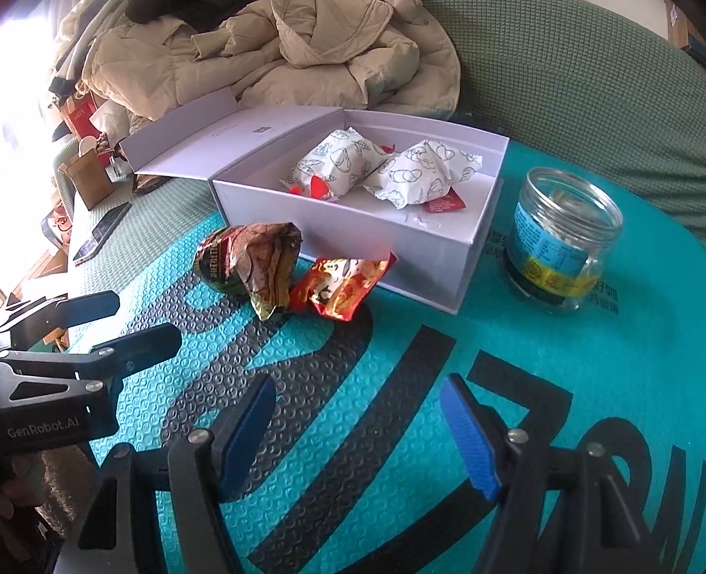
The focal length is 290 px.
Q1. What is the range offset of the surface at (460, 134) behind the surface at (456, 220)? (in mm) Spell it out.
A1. Forty-seven millimetres

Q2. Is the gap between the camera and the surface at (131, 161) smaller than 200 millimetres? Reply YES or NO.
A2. NO

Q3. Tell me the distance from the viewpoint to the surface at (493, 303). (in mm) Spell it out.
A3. One hundred eighty-one millimetres

